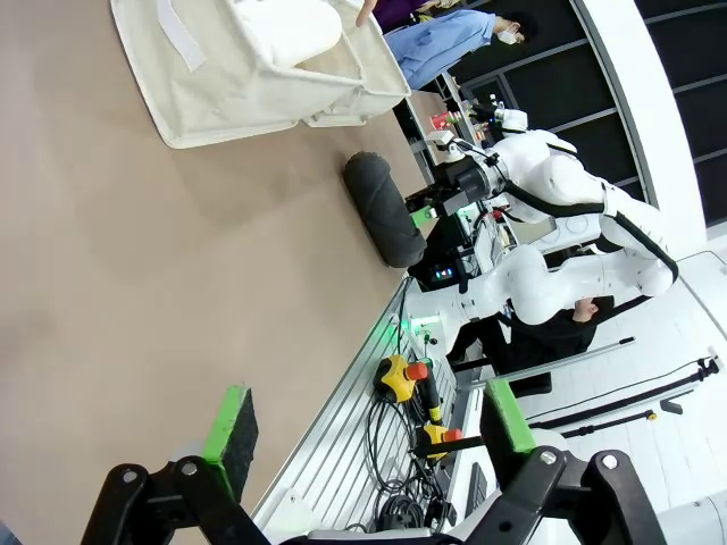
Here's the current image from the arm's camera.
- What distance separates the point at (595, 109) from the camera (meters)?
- Somewhere near 3.649m.
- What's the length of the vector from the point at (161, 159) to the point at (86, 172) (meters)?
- Best guess: 0.088m.
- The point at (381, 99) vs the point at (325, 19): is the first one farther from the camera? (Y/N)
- Y
